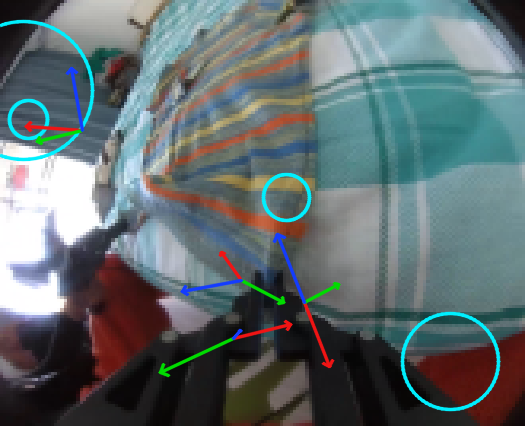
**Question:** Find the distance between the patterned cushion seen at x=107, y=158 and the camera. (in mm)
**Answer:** 611 mm.

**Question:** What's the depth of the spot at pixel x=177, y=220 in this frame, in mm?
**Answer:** 183 mm.

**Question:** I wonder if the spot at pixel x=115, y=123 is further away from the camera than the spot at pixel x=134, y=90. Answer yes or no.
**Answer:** Yes.

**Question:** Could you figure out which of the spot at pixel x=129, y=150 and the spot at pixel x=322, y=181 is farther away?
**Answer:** The spot at pixel x=129, y=150.

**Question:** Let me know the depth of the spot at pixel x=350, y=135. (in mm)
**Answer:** 116 mm.

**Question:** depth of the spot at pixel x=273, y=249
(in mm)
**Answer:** 126 mm.

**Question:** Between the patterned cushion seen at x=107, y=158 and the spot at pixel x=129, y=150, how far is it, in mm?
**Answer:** 293 mm.

